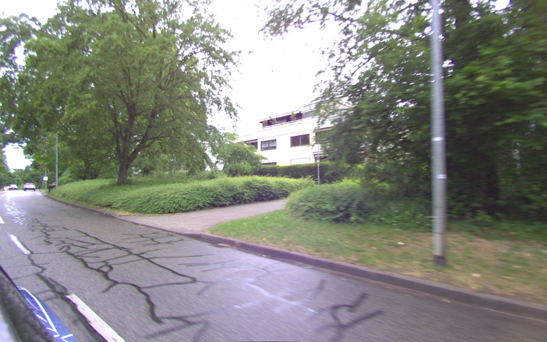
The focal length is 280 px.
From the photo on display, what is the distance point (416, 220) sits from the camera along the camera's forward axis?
6.69 meters

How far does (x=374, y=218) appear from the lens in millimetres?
7114

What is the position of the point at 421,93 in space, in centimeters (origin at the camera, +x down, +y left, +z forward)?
(-133, -274, 512)

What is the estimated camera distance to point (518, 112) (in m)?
4.85

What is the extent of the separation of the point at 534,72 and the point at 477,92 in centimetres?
100

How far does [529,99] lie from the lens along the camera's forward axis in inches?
189

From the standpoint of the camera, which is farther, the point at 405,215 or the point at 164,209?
the point at 164,209

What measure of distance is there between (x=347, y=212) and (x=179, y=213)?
7854 mm

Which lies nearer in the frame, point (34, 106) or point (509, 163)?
point (509, 163)

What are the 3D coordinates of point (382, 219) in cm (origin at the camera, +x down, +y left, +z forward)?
(117, -279, 702)

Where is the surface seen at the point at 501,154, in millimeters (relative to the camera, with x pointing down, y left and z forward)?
(-298, -4576, 5602)

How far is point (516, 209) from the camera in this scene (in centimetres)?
694

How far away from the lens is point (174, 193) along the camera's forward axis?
13.3 meters

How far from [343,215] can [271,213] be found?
164 inches

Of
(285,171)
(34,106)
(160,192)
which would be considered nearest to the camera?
(160,192)

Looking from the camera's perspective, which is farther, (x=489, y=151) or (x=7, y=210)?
(x=7, y=210)

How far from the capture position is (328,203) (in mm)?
8343

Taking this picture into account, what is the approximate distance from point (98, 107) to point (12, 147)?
77.4 feet

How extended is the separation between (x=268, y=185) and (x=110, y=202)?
8.24 metres

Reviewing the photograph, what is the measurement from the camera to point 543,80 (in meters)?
4.52

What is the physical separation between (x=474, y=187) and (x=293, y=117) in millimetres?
29073

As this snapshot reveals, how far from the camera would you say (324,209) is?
825cm

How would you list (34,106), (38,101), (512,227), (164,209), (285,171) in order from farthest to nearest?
(285,171)
(34,106)
(38,101)
(164,209)
(512,227)
